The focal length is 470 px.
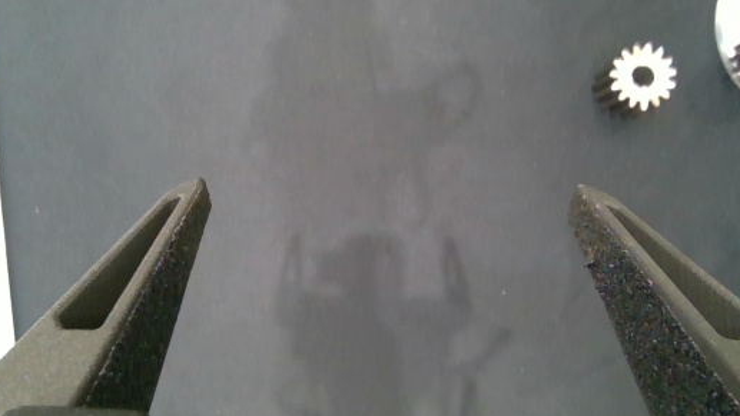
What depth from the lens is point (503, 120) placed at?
334mm

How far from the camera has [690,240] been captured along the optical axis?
1.096ft

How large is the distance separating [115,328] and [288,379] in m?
0.27

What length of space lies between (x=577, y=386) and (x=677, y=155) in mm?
178

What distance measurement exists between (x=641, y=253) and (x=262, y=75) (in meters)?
0.29

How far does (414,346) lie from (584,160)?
0.18m

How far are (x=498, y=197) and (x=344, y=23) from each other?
167mm

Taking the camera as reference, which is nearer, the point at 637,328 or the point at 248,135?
the point at 637,328

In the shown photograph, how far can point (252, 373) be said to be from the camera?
32.6cm

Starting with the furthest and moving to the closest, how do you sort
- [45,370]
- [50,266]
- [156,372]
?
1. [50,266]
2. [156,372]
3. [45,370]

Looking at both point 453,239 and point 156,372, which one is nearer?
point 156,372

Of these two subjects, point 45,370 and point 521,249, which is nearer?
point 45,370

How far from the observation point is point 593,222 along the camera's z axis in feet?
0.37

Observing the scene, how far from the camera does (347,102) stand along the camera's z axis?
1.091 ft

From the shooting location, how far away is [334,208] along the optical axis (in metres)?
0.33

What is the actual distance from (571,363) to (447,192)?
14.9 centimetres

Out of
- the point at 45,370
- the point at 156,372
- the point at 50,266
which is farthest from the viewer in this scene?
the point at 50,266

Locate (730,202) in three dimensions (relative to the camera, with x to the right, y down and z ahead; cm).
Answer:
(25.4, -0.4, 33.6)

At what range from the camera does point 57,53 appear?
0.33m

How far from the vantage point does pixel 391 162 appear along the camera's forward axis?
1.090 ft

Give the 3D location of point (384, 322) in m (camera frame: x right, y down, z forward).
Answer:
(0.010, 0.081, 0.329)

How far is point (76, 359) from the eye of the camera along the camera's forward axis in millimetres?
68

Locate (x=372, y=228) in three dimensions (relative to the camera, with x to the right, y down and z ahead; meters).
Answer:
(0.002, 0.014, 0.331)
